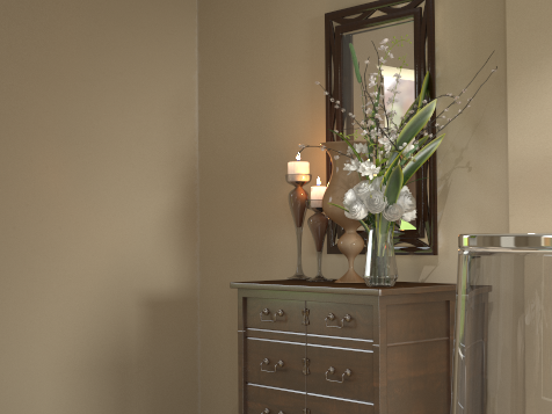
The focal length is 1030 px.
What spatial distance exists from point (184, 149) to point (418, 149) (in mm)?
1682

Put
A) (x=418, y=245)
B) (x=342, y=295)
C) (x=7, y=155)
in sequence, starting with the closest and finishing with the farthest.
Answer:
(x=342, y=295) < (x=418, y=245) < (x=7, y=155)

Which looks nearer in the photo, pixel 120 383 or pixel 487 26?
pixel 487 26

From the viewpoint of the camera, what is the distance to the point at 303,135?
4383 mm

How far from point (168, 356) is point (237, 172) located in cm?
92

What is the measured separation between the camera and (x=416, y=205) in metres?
3.81

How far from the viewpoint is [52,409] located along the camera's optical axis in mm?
4487

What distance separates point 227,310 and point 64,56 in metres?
1.35

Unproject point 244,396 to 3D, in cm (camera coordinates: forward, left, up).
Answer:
(394, 12, -72)

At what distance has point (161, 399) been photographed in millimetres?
4831

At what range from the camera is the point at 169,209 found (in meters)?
4.88

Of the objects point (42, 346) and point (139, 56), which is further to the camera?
point (139, 56)

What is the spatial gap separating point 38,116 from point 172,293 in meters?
1.04

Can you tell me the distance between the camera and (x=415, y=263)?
3.86 meters

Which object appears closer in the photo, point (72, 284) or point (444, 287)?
point (444, 287)

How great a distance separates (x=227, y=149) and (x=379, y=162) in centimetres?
143

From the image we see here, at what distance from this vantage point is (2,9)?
439 cm

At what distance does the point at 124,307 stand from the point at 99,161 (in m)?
0.67

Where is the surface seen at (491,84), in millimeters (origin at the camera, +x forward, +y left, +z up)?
(3587, -761, 435)

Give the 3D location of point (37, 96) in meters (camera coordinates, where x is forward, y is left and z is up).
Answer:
(4.48, 1.02, 0.47)

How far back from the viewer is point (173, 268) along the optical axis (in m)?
4.89

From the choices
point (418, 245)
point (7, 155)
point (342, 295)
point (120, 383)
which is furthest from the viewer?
point (120, 383)

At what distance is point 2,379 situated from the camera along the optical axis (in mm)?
4352
